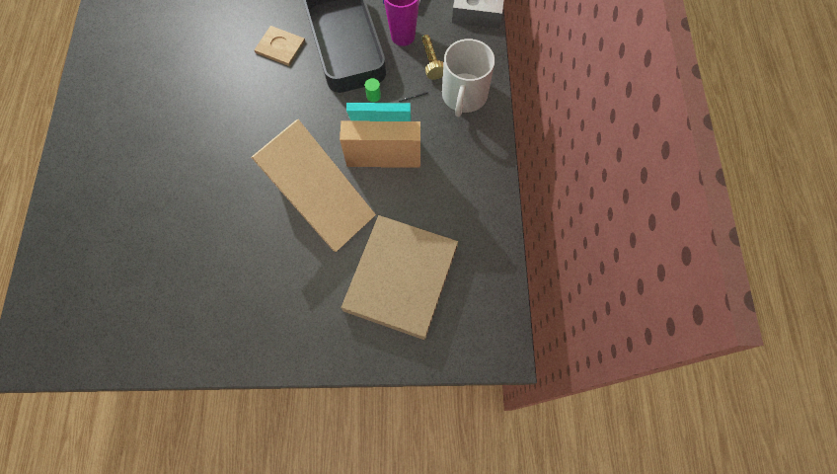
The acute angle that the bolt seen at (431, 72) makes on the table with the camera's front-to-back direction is 14 degrees.
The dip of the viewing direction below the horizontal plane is 70 degrees.
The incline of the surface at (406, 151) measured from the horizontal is 90 degrees.
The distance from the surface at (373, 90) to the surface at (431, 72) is 0.116 metres.
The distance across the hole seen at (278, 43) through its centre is 0.032 metres.
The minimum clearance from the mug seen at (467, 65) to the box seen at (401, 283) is 0.218 metres.
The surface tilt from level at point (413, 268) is 0 degrees.
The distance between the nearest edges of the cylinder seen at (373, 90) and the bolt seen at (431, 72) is 0.091 metres.
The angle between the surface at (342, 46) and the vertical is 90 degrees.
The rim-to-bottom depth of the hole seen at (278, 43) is 0.003 metres.
